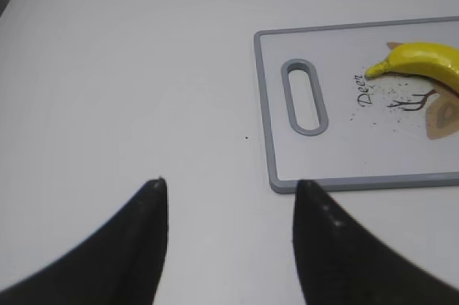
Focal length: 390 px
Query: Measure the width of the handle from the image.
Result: Around 1.6 inches.
